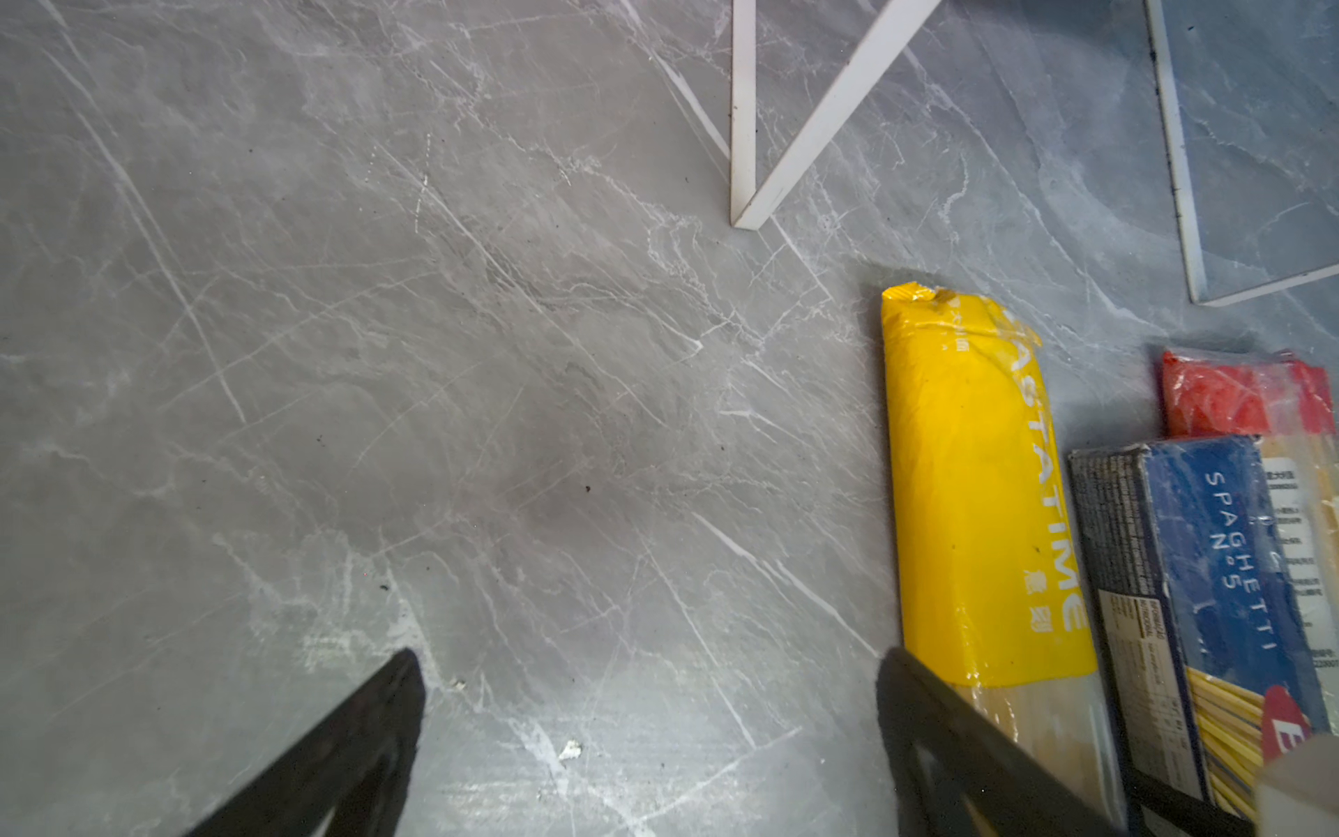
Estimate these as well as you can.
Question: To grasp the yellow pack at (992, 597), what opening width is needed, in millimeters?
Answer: 71

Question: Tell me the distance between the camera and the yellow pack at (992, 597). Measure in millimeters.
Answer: 185

